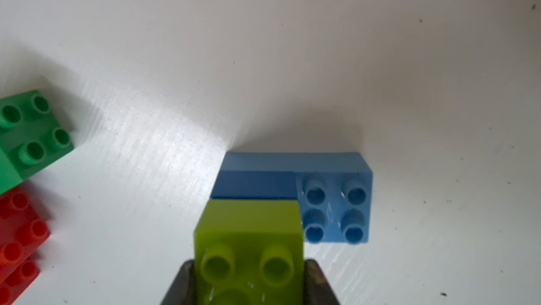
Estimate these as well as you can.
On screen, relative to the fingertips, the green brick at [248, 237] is higher.
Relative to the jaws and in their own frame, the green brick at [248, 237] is 1 millimetre to the left, 23 millimetres up and 4 millimetres back.
